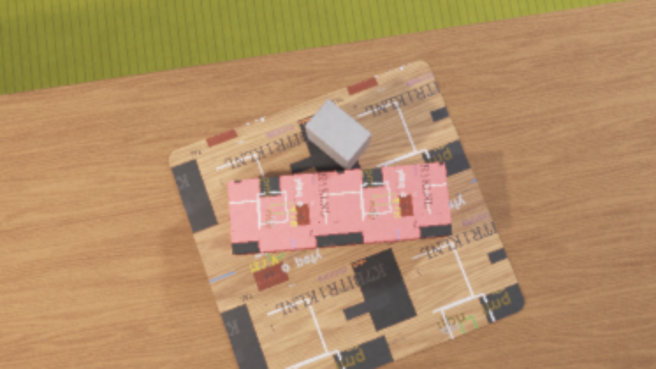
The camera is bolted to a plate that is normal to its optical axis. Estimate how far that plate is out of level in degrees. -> 6°
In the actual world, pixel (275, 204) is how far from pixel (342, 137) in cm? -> 10.5 cm
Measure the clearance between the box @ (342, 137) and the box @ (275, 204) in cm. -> 0.7 cm
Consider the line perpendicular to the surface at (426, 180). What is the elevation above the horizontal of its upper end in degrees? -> 90°
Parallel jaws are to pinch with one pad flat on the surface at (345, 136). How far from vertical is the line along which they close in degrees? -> 0°
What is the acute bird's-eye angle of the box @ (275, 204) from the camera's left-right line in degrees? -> 5°
